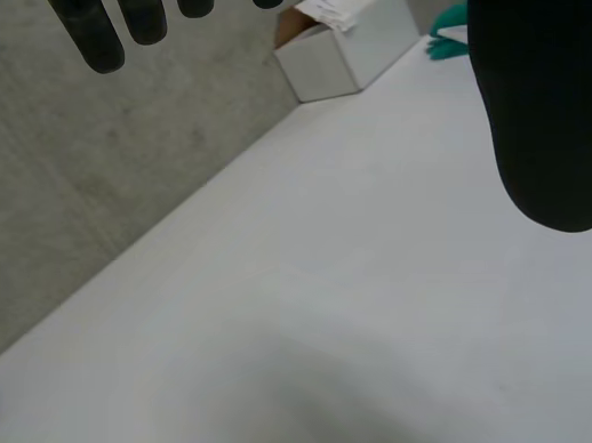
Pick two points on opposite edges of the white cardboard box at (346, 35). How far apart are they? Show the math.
Real span ~ 25.0 cm
Edge pixels: (286, 73), (404, 0)
Span in pixels = sqrt((404 - 286)**2 + (73 - 0)**2) = 139 px
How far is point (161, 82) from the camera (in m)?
0.70
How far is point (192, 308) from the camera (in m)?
0.42
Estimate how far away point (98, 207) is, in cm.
64.6
